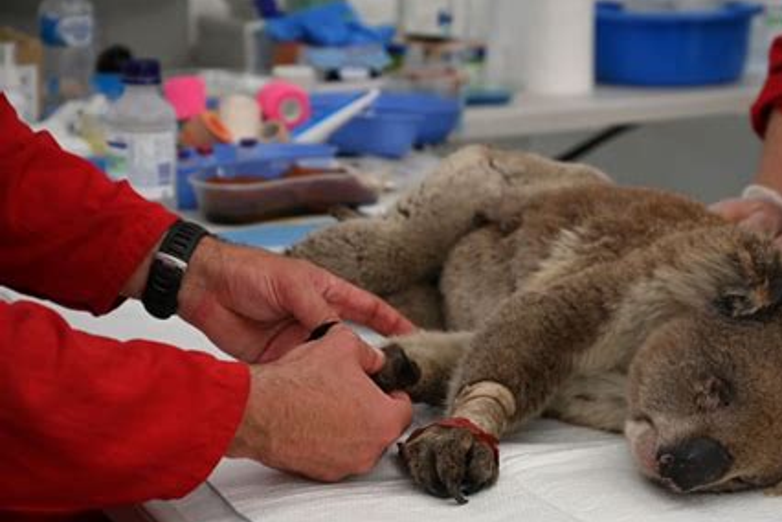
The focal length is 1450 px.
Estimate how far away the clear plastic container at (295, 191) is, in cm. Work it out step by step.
Edges: (197, 204), (370, 186)
Real span ≈ 28.6 cm
Span in the image = √((370 - 197)² + (204 - 186)²) = 174 px
Depth = focal length × real span / span in the image = 1450 × 28.6 / 174 = 238.3 cm
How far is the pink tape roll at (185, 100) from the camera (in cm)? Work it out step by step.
Edges: (185, 74), (185, 120)
Real span ≈ 8.7 cm
Span in the image = 120 - 74 = 46 px
Depth = focal length × real span / span in the image = 1450 × 8.7 / 46 = 274.2 cm
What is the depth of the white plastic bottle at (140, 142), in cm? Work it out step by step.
Edges: (149, 58), (149, 199)
Real span ≈ 23.2 cm
Span in the image = 199 - 58 = 141 px
Depth = focal length × real span / span in the image = 1450 × 23.2 / 141 = 238.6 cm
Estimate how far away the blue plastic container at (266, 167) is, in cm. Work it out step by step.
Edges: (178, 202), (335, 148)
Real span ≈ 28.4 cm
Span in the image = √((335 - 178)² + (202 - 148)²) = 166 px
Depth = focal length × real span / span in the image = 1450 × 28.4 / 166 = 248.1 cm
